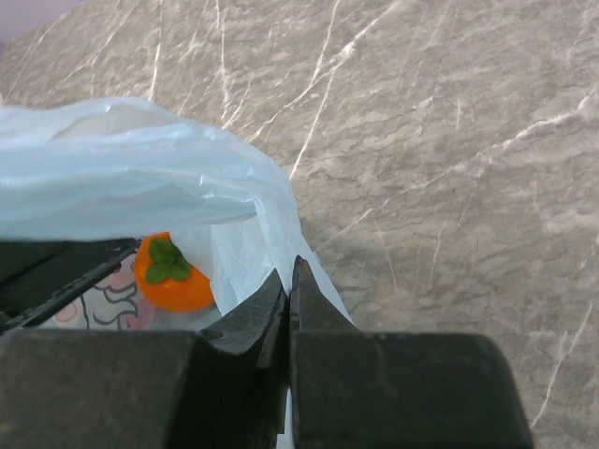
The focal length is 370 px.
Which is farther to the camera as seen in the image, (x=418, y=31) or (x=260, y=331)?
(x=418, y=31)

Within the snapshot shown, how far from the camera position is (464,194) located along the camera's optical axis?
263 millimetres

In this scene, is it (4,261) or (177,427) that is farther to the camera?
(4,261)

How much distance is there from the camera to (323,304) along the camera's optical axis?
0.317 ft

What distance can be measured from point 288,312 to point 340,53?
320 millimetres

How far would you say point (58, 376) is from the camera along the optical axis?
31 millimetres

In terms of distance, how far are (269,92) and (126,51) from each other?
0.288 m

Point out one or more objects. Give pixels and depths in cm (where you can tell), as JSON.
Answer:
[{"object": "persimmon", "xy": [173, 273], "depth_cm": 27.2}, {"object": "film", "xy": [123, 168]}]

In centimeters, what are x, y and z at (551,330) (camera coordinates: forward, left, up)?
(21.6, -14.6, -6.4)

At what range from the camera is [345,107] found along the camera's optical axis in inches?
13.03

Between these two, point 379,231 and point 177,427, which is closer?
point 177,427

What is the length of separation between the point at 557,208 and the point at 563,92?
0.288ft

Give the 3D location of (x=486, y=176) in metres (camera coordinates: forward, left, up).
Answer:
(0.261, -0.128, 0.033)

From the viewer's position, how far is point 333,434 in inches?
1.12

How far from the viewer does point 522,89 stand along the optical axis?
0.270 m

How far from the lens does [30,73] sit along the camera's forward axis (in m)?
0.640

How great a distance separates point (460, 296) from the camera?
0.797 feet

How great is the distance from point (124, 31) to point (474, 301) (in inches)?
23.58
